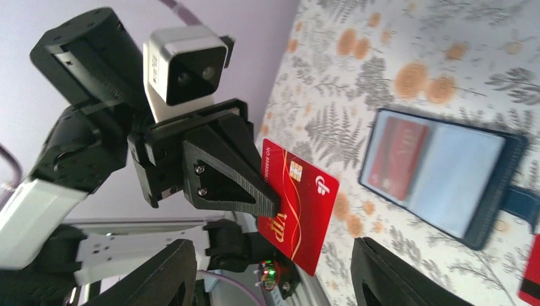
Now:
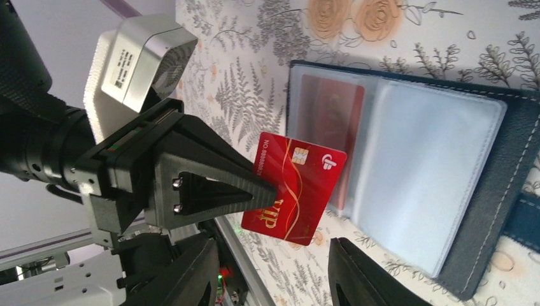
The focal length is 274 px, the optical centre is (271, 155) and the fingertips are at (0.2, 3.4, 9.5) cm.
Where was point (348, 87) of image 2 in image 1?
[418, 125]
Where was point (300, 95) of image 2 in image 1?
[383, 129]
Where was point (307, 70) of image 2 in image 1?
[391, 114]
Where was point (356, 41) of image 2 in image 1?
[425, 102]
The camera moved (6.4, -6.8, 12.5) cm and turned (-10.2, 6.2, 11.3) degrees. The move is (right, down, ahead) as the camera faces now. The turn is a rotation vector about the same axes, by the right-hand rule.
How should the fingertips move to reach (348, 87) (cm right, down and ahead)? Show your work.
Match in image 1: (418, 125)
Lens distortion: small
Without the rotation = (418, 125) rotated by (10.2, -6.2, -11.3) degrees = (374, 51)
Parallax in y = 51 - 87 = -36 px
Pixels from centre = 51 - 155 = -104 px
Depth = (focal length * move down - pixels from centre * move ahead) / parallax = (274 * (-6.8) - (-104) * 12.5) / (-36) = (-1863.2 - (-1300)) / (-36) = -563.2 / (-36) = 15.6 cm
Right of the camera = (x - centre x) * depth / focal length = (348 - 271) * 15.6 / 274 = 4.4 cm
Down from the camera = (y - centre y) * depth / focal length = (87 - 155) * 15.6 / 274 = -3.9 cm
Offset = (right, down, depth) - fingertips = (4.4, -3.9, 15.6) - (0.2, 3.4, 9.5) = (4.2, -7.3, 6.1) cm
Is that point where the fingertips would close? no
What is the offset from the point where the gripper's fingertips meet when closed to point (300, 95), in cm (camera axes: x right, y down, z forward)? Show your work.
Match in image 1: (383, 129)
Lens distortion: small
Without the rotation = (383, 129) rotated by (10.2, -6.2, -11.3) degrees = (342, 62)
Parallax in x = 342 - 300 = 42 px
Pixels from centre = 342 - 271 = 71 px
Depth = (focal length * move right - pixels from centre * move ahead) / parallax = (274 * 6.4 - 71 * 12.5) / 42 = (1753.6 - 887.5) / 42 = 866.1 / 42 = 20.6 cm
Right of the camera = (x - centre x) * depth / focal length = (300 - 271) * 20.6 / 274 = 2.2 cm
Down from the camera = (y - centre y) * depth / focal length = (95 - 155) * 20.6 / 274 = -4.5 cm
Offset = (right, down, depth) - fingertips = (2.2, -4.5, 20.6) - (0.2, 3.4, 9.5) = (2.0, -7.9, 11.1) cm
Is that point where the fingertips would close? no
